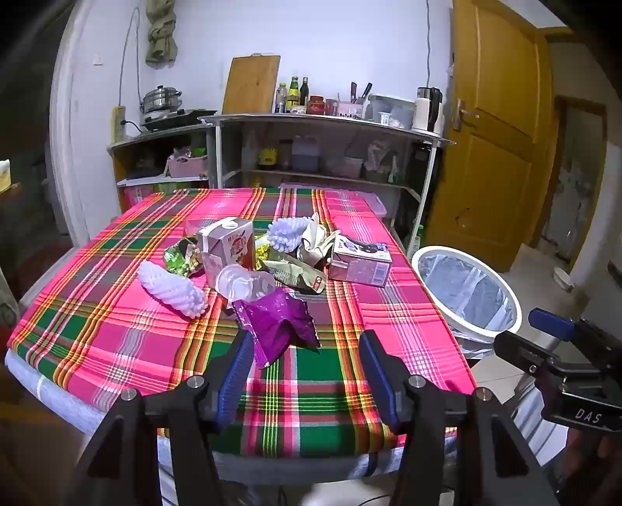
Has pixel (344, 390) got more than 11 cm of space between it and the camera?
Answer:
yes
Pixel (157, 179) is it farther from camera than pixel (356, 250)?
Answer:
yes
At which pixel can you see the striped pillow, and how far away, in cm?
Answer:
no striped pillow in view
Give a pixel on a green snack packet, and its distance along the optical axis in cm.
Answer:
(179, 259), 27.3 cm
